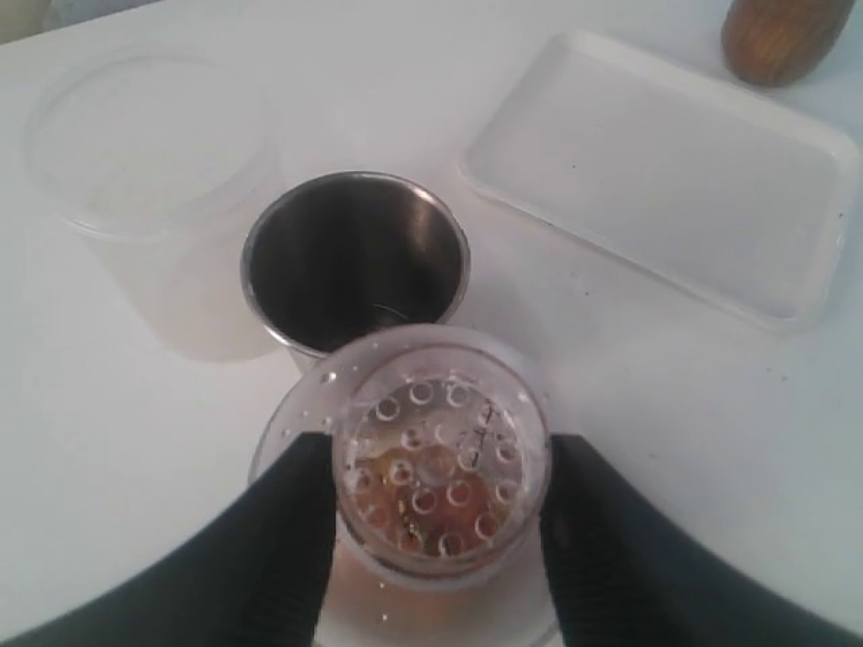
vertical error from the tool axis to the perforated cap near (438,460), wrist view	1.0 cm up.
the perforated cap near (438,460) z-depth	10.6 cm.
